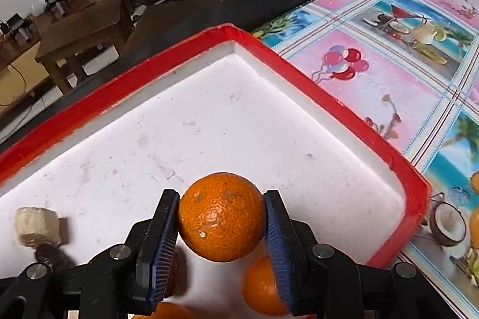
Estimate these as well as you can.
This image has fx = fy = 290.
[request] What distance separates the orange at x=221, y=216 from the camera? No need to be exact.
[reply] About 10 centimetres.
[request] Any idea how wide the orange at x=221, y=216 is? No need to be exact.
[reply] About 3 centimetres.
